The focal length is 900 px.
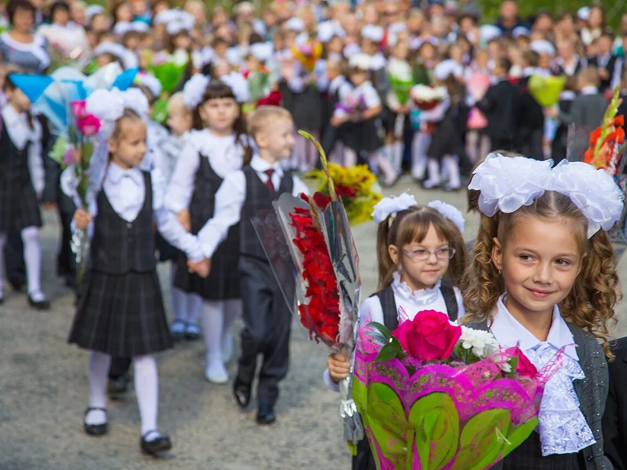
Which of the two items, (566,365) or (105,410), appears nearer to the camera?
(566,365)

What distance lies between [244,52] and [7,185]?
682 centimetres

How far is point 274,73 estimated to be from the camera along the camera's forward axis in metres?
12.7

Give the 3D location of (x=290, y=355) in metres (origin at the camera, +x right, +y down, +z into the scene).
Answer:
(-0.15, 0.80, 6.02)

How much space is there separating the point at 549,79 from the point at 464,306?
29.4 feet

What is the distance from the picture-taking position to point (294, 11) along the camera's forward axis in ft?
54.0

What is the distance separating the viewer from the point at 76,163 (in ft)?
15.9

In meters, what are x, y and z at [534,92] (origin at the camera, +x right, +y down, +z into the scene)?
(2.73, -1.76, 11.15)

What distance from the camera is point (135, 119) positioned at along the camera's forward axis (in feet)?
15.1

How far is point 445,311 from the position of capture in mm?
3487

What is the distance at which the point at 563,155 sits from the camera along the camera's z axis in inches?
446

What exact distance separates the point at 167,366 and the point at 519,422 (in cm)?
404

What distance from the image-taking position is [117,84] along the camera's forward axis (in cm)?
480

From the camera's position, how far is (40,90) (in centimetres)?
500

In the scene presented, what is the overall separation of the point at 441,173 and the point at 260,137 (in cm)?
808

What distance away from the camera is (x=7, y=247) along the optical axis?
7270mm

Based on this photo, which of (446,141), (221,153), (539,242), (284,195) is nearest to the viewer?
(539,242)

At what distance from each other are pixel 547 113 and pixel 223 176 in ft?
23.0

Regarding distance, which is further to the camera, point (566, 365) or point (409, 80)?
point (409, 80)

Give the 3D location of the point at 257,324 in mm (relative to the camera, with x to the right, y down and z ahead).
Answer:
(-301, 486, 4876)

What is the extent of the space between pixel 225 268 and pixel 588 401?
334cm

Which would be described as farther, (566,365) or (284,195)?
(284,195)

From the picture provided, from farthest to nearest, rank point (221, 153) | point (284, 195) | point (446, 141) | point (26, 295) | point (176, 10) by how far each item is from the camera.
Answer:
point (176, 10)
point (446, 141)
point (26, 295)
point (221, 153)
point (284, 195)
